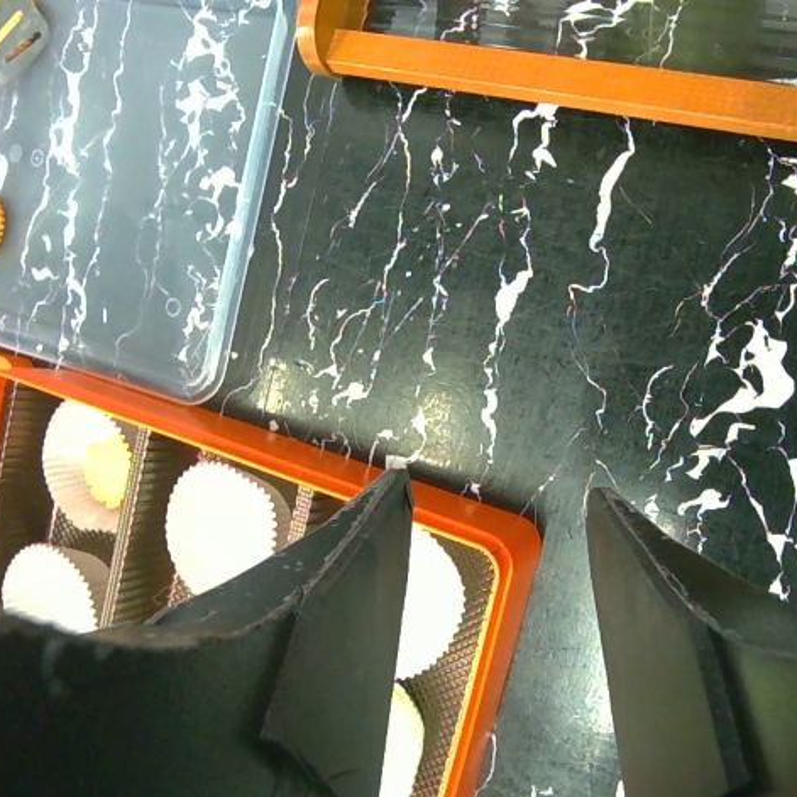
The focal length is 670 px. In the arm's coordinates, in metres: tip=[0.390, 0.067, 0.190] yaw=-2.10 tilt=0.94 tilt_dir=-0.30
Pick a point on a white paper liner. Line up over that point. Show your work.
White paper liner: pixel (227, 516)
Going straight down, the gripper lands at: (607, 465)
Gap right in the image ≈ -0.192 m
Gap up in the image ≈ -0.026 m
Image right, in the arm's axes = (cos(yaw), sin(yaw)) = (cos(-2.10), sin(-2.10)) = (-0.505, -0.863)
Image up, in the arm's axes = (-sin(yaw), cos(yaw)) = (0.863, -0.505)
Move = gap right × image right + gap up × image up = -0.192 × (-0.505, -0.863) + (-0.026) × (0.863, -0.505) = (0.075, 0.179) m
New position = tip + move = (0.390, 0.067) + (0.075, 0.179) = (0.465, 0.246) m
Distance to move = √(0.075² + 0.179²) = 0.194 m
Already lined up (within 0.02 m)? 0.194 ≥ 0.02, so no
